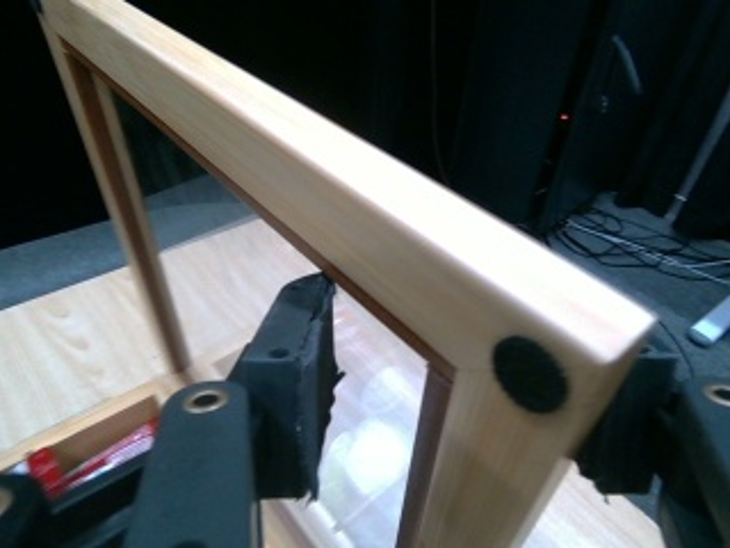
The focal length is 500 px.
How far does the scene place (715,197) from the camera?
1.687 meters

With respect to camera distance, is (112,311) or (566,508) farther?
(112,311)

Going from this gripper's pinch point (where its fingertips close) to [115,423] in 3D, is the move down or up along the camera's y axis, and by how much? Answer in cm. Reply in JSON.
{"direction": "down", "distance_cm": 8.4}

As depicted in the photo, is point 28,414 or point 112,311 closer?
point 28,414

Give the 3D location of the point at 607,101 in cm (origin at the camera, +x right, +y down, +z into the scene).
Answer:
(71.7, -50.9, 142.0)

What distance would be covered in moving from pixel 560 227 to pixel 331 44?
1028 millimetres

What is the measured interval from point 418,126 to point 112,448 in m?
1.355

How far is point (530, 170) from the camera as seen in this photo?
148.0 centimetres

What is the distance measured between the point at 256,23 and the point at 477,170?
0.760 meters

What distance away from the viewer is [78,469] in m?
0.297

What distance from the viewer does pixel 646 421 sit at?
70mm

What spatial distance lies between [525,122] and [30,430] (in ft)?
4.469

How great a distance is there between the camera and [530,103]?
1361mm

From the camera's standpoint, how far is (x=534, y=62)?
4.253ft

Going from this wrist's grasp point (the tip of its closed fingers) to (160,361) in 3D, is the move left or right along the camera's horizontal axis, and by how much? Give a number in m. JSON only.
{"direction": "left", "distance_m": 0.186}

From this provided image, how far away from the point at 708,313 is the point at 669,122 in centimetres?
73.5

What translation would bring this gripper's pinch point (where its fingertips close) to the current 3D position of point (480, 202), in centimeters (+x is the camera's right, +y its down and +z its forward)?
(36.7, -24.4, 151.0)

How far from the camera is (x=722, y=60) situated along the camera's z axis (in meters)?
1.536

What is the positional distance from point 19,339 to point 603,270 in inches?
64.28

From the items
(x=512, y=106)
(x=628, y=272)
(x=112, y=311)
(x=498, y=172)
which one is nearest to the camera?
(x=112, y=311)

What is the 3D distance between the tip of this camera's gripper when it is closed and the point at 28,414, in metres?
0.392

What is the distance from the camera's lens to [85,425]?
296mm

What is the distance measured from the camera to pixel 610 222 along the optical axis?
1.863 metres

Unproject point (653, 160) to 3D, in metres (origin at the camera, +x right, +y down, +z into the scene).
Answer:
(1.115, -0.437, 1.849)

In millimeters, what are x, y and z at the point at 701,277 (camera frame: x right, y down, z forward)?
(1160, 12, 1640)

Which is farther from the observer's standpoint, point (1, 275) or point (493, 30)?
point (1, 275)

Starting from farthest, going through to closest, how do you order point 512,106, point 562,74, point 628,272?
point 628,272
point 512,106
point 562,74
